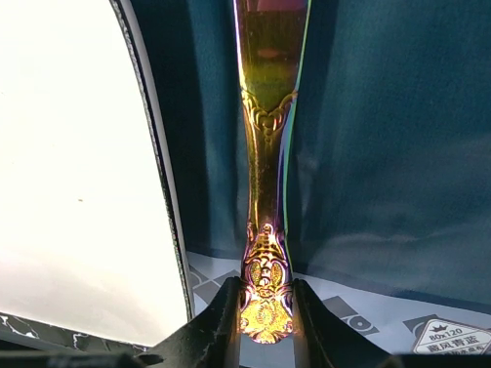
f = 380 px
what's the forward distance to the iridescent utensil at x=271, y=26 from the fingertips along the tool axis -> Roughly 0.015 metres.
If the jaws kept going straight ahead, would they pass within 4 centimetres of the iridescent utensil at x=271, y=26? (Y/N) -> N
